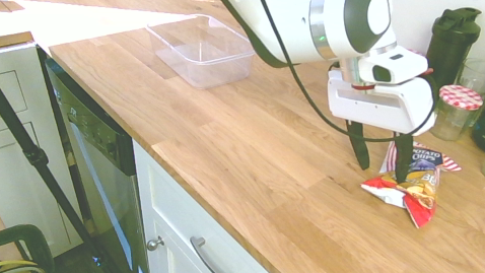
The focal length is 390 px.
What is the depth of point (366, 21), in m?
0.465
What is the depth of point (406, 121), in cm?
55.6
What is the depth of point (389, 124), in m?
0.589
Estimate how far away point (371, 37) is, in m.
0.478
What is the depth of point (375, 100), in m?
0.600
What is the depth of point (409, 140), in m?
0.599
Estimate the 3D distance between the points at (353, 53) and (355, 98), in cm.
15.5
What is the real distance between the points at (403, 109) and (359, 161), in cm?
17.0
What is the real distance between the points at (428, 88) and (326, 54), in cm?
15.8
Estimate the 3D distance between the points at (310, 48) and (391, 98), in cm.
15.2
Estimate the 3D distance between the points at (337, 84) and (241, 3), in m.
0.250
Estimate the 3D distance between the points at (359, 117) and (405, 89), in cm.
12.1
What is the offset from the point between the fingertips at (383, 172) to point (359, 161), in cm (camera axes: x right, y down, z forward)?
-3.3, -1.6, 2.9
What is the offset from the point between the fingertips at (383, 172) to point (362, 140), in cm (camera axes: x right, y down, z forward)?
-3.1, -5.4, 1.6
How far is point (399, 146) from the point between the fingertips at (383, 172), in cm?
8.5
